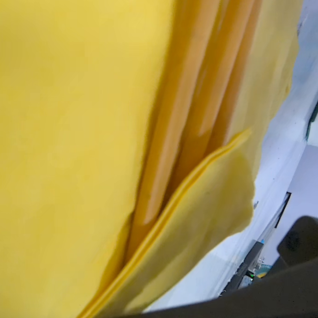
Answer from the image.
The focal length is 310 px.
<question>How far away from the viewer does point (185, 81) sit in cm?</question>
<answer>Depth: 7.8 cm.</answer>
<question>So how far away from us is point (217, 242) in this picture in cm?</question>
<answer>The camera is 14.0 cm from point (217, 242).</answer>
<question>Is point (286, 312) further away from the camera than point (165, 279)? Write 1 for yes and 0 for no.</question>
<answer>0</answer>
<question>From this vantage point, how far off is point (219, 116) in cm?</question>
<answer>Around 10.2 cm.</answer>
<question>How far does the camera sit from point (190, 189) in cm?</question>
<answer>It's about 9.6 cm away.</answer>
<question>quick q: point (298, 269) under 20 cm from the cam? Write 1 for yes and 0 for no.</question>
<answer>1</answer>
